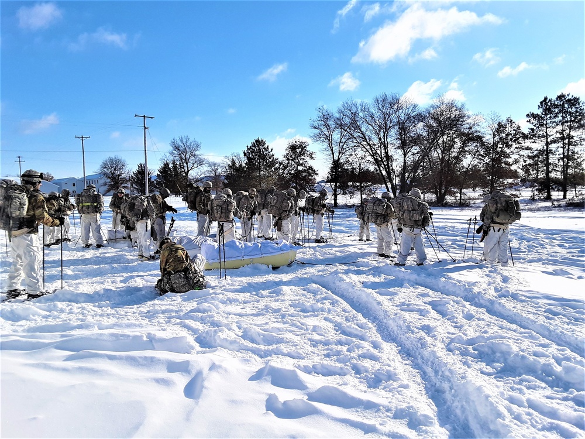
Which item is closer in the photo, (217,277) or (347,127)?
(217,277)

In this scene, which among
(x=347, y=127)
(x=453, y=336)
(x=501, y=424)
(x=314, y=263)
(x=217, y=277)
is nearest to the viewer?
(x=501, y=424)

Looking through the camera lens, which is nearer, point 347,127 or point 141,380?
point 141,380

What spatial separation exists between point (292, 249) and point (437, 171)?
2978 centimetres

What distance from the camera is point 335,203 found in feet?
113

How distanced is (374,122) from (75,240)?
101 ft

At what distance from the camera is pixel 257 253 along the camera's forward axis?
8.04m

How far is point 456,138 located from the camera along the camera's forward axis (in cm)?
3422

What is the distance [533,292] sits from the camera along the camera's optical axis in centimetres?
536

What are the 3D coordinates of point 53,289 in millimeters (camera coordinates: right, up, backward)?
(-4362, -1276, -6035)

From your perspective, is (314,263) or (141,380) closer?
(141,380)

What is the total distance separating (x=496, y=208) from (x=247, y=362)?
754 centimetres

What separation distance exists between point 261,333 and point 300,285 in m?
2.52

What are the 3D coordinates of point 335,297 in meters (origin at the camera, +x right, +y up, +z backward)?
(0.74, -1.35, -5.70)

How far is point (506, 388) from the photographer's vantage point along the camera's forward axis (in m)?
3.01

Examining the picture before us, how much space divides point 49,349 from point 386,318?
4065mm

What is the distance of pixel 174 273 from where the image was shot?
5.87 m

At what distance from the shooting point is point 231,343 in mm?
3820

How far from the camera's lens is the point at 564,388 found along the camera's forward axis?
9.91ft

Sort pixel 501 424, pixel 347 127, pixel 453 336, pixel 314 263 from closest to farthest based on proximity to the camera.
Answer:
pixel 501 424
pixel 453 336
pixel 314 263
pixel 347 127

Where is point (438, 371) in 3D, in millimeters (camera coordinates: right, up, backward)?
(1495, -1555, -3387)

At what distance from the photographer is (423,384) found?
3195mm

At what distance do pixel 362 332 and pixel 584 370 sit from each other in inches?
86.0
